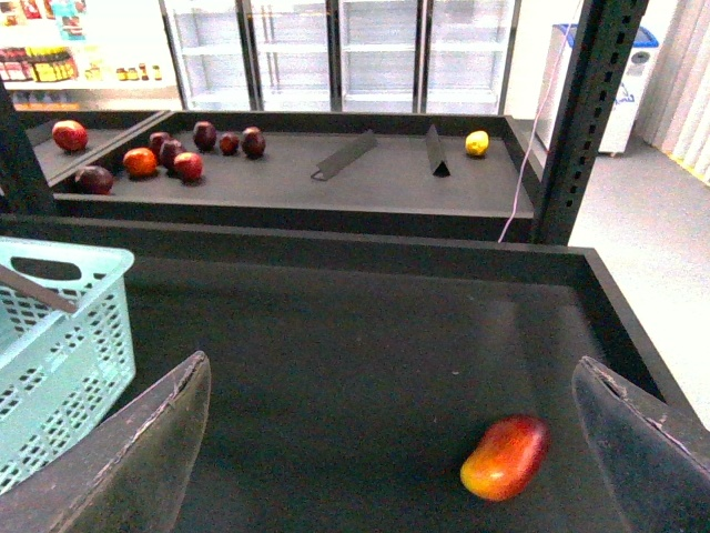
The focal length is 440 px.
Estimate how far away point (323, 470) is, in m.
0.501
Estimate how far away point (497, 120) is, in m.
1.397
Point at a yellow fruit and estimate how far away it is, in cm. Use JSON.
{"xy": [477, 141], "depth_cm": 127.6}
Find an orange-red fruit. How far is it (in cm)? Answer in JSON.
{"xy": [506, 460], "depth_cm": 45.1}
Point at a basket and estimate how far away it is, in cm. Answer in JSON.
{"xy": [68, 365], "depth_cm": 46.6}
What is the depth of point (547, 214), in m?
0.771
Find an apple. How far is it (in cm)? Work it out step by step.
Location: (70, 136)
Edges: (69, 120), (69, 151)
Apparent span = 151 - 120 = 31 px
Real span ~ 10.1 cm
Distance = focal length * real span / apparent span = 440 * 10.1 / 31 = 143.4 cm
